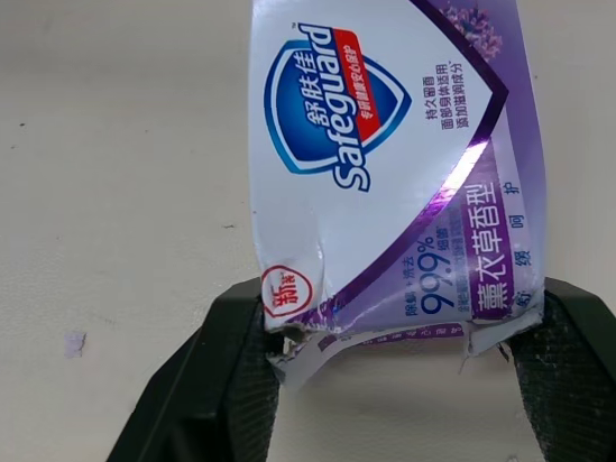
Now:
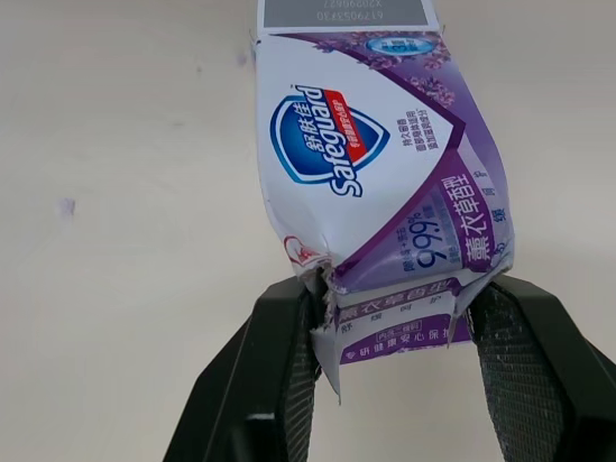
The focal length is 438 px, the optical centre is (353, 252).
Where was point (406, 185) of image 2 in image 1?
moved
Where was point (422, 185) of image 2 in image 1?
moved
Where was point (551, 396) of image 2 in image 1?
on the gripper
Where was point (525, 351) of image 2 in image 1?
on the gripper
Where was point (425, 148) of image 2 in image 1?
moved
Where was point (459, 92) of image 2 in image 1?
moved
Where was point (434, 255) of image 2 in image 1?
moved
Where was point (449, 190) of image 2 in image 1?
moved
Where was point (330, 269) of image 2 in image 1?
moved
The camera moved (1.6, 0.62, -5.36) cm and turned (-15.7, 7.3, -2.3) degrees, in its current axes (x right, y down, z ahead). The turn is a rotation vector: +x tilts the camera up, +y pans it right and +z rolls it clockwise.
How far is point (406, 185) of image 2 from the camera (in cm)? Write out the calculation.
Match in image 1: it moved, so can't triangulate
Estimated depth ≈ 9.2 cm
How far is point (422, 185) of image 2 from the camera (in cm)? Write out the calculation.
Match in image 1: it moved, so can't triangulate
Estimated depth ≈ 9.2 cm
